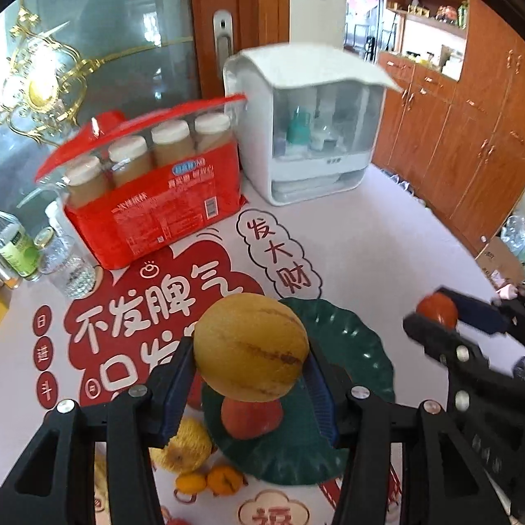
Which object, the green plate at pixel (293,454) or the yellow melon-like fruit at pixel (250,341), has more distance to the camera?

green plate

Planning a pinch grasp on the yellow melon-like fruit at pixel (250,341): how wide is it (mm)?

47

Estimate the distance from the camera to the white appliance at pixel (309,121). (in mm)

349

